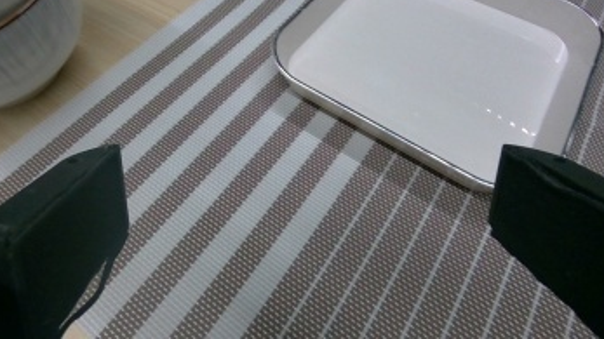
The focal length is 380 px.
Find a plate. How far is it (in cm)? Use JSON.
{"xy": [444, 56], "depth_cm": 22.4}
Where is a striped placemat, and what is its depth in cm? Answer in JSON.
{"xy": [303, 239], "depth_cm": 16.6}
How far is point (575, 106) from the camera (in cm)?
18.6
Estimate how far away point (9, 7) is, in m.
0.153
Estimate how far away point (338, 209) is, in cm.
17.3
